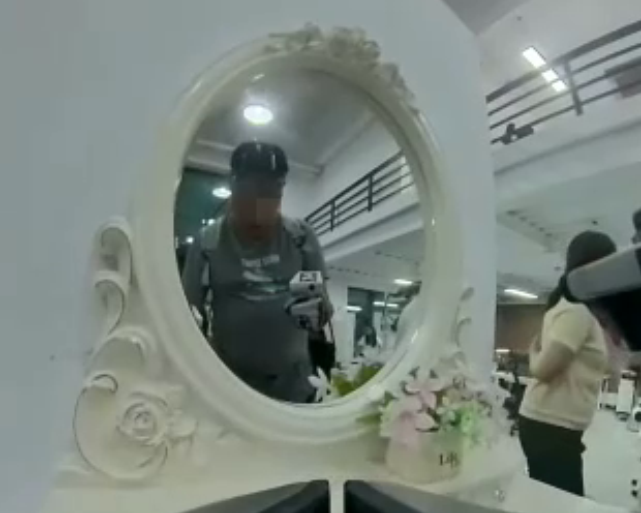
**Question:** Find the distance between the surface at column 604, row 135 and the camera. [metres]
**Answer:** 1.850

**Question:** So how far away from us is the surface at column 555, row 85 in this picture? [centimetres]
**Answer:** 251.4

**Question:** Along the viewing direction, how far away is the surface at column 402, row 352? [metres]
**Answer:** 0.521

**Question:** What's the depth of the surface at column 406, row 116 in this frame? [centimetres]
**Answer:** 57.7

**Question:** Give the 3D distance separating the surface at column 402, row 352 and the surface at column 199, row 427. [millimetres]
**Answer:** 354

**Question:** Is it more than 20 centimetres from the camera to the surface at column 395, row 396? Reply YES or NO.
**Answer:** YES.

